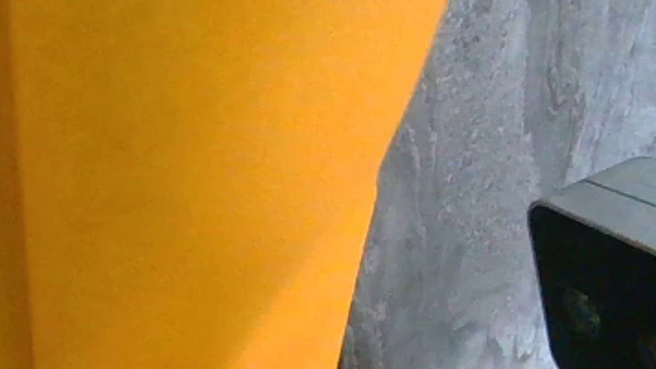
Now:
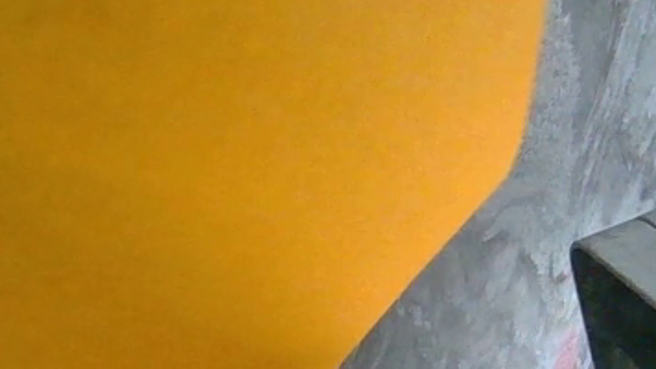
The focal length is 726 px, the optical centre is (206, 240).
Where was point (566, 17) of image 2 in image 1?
[527, 136]
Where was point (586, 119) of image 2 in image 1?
hidden
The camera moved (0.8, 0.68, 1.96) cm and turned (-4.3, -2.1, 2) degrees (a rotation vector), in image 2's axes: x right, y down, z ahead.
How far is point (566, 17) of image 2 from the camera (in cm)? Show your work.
Same point in image 1: (527, 136)
Lens distortion: small
With the camera's turn undone = (527, 136) rotated by (4.3, 2.1, -2) degrees = (559, 65)
Parallax in y = 65 - 17 = 48 px
Pixels from centre = 65 - 240 = -175 px
Depth = (focal length * move down - pixels from centre * move ahead) / parallax = (726 * 0.68 - (-175) * 1.96) / 48 = (493.68 - (-343)) / 48 = 836.68 / 48 = 17.4 cm
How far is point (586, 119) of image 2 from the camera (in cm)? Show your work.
Same point in image 1: hidden, so can't triangulate
Estimated depth ~ 22.0 cm
